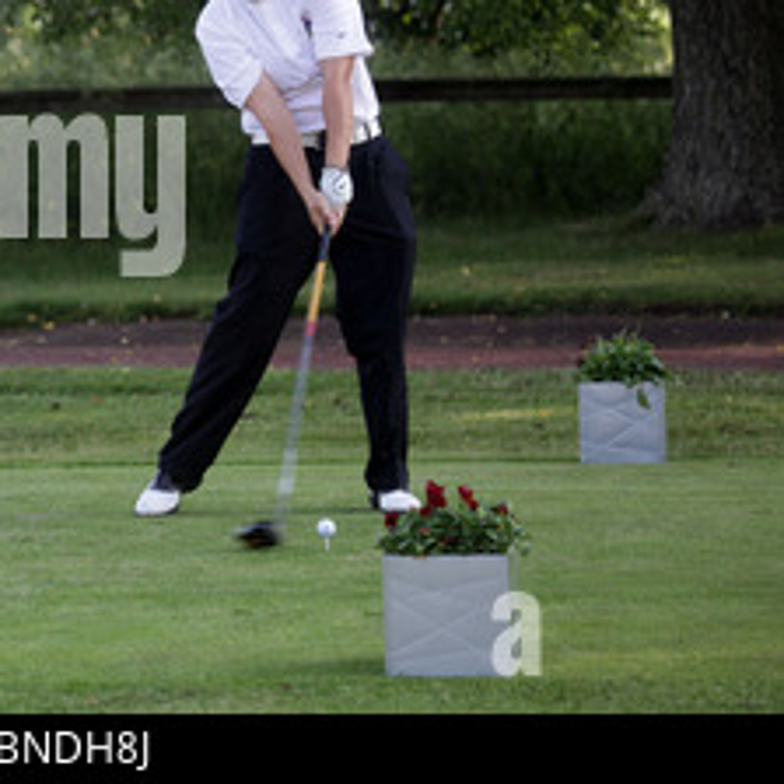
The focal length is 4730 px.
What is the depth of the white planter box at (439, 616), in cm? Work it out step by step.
Edges: (382, 587), (511, 587)
Real span: about 26.7 cm
Span in pixels = 511 - 382 = 129 px
Distance from the camera = focal length * real span / span in pixels = 4730 * 26.7 / 129 = 979.0 cm
